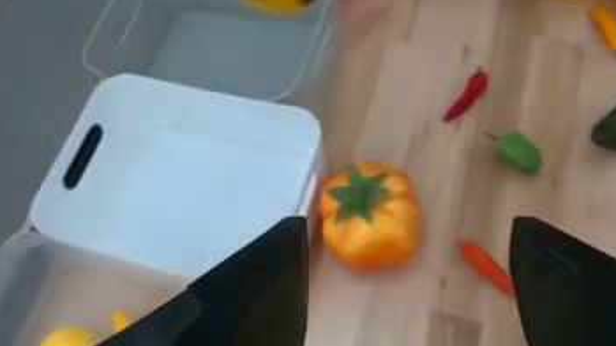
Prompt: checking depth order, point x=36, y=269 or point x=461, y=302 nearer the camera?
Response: point x=461, y=302

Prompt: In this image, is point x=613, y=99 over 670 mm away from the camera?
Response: No

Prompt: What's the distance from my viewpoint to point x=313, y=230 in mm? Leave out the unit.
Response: 461

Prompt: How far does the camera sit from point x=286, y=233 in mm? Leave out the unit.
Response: 99

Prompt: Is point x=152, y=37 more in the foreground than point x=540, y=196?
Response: No

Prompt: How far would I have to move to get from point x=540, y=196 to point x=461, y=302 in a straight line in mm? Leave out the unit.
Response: 106

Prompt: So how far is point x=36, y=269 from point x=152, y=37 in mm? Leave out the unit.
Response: 234

